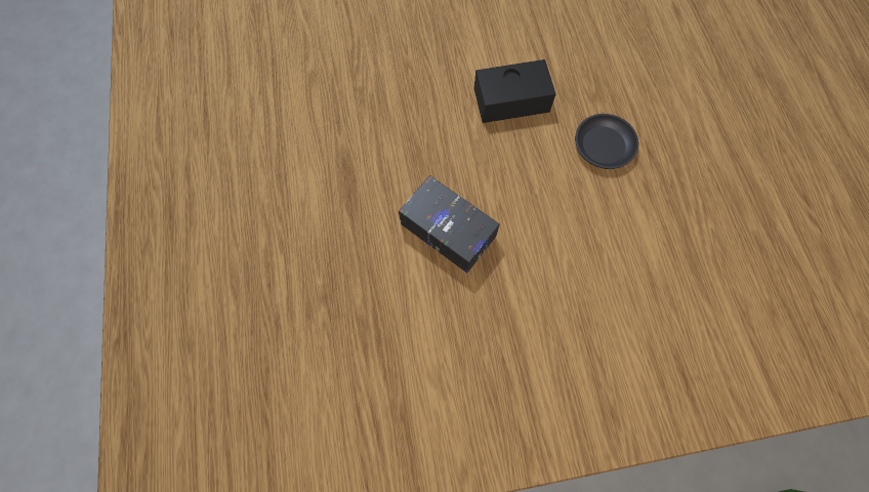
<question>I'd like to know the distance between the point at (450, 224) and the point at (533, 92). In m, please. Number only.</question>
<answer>0.21</answer>
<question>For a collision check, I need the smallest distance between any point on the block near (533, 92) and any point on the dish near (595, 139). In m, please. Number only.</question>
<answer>0.04</answer>
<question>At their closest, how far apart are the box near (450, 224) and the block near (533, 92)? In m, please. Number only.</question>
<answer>0.12</answer>
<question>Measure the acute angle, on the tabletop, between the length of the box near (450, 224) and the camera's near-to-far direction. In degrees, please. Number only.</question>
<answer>50</answer>
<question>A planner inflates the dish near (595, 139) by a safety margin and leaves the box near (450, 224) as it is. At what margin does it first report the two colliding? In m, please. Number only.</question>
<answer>0.15</answer>
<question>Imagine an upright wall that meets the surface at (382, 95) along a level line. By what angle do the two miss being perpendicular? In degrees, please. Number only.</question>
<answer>0</answer>
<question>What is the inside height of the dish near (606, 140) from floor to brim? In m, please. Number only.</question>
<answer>0.01</answer>
